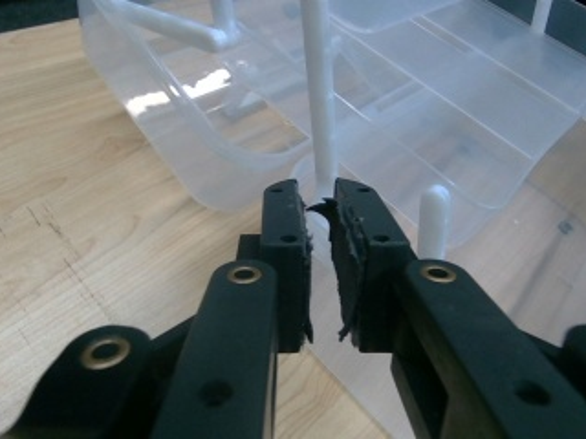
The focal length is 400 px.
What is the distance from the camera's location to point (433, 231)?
0.497 ft

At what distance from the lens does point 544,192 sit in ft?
1.332

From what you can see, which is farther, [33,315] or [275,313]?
[33,315]

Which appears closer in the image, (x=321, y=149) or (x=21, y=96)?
(x=321, y=149)

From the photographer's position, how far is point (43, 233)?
0.842 feet

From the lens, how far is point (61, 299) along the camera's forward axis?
235 millimetres

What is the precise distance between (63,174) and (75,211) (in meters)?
0.035

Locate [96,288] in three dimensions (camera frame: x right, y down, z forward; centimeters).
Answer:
(-12.2, 4.3, 24.4)

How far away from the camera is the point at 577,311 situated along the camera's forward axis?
32.2 cm

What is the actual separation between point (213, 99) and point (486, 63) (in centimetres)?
22.7

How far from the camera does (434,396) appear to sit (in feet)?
0.234

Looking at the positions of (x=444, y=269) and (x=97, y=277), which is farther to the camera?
(x=97, y=277)

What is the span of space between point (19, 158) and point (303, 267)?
0.289 metres

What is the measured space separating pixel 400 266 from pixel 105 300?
21.1 centimetres

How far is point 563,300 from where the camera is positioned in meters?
0.326

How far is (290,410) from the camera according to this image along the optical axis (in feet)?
0.748

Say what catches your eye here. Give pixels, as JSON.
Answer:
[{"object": "box", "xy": [202, 117]}]

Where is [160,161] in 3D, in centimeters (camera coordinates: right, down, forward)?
(-10.5, -4.6, 31.4)
